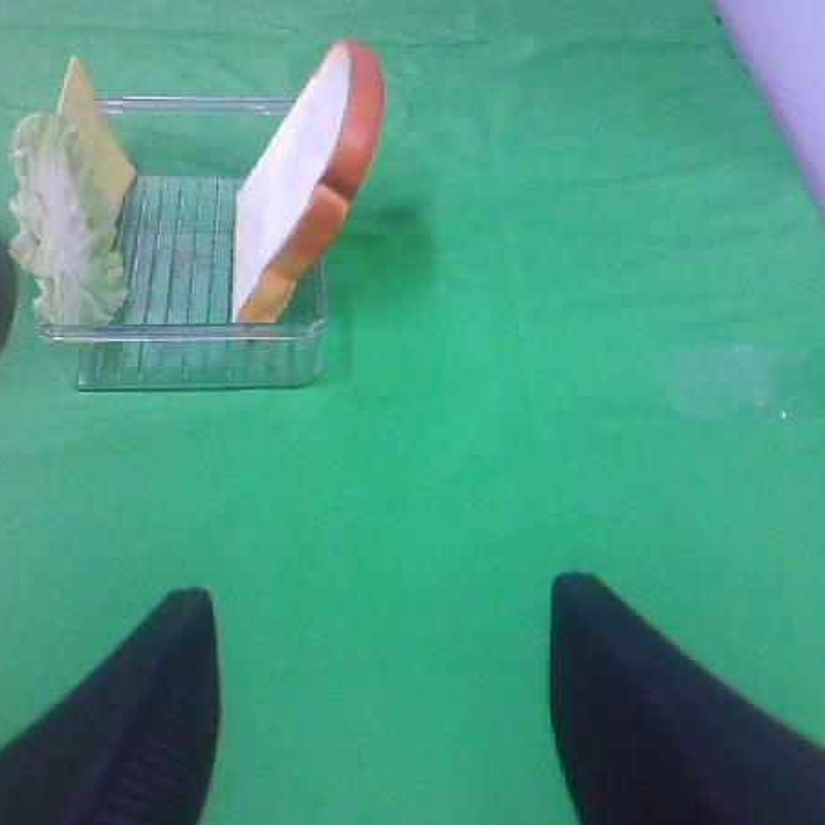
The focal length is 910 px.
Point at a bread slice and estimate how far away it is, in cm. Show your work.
Pixel: (296, 193)
Edges: (231, 299), (379, 68)
Span in pixels = sqrt((379 - 231)^2 + (299 - 68)^2) = 274 px
Physical span ≈ 13.8 cm
Depth = focal length * physical span / span in pixels = 910 * 13.8 / 274 = 45.8 cm
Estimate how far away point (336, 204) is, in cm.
42.1
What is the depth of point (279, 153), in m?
0.488
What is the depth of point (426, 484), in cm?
42.8
